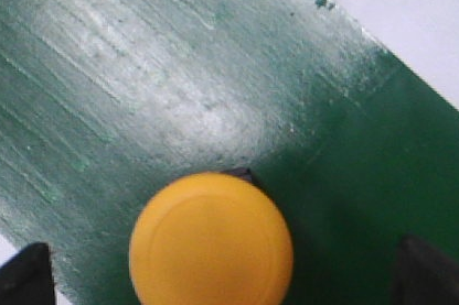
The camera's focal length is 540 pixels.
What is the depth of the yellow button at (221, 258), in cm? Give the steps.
Real size ~ 3.7 cm
Opposite edges: (129, 258), (291, 258)
Size in the image = 291 - 129 = 162 px
Distance = focal length * real size / size in the image = 540 * 3.7 / 162 = 12.3 cm
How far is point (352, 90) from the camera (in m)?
0.199
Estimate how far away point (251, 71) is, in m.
0.201
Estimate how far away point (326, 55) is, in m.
0.200
